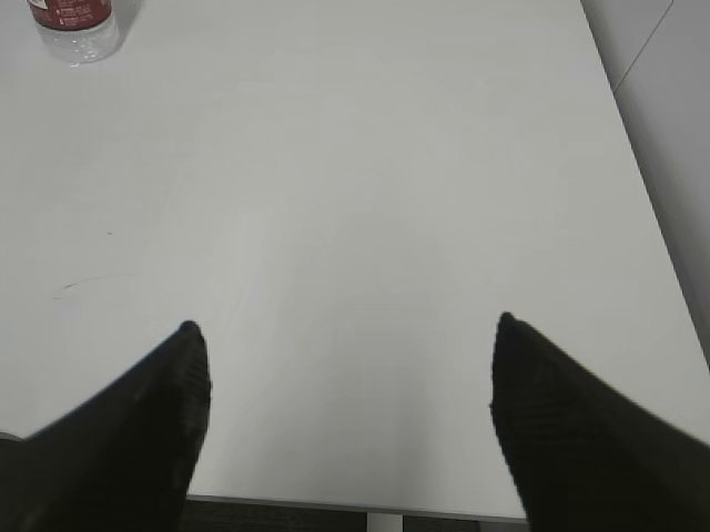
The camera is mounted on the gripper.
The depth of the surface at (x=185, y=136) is 45.8 centimetres.
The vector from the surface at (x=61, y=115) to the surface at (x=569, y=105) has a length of 46.8 centimetres.
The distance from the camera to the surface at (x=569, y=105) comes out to 55.1 centimetres.
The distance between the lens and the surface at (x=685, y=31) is 49.5 centimetres.
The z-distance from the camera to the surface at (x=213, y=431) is 33.3 centimetres.
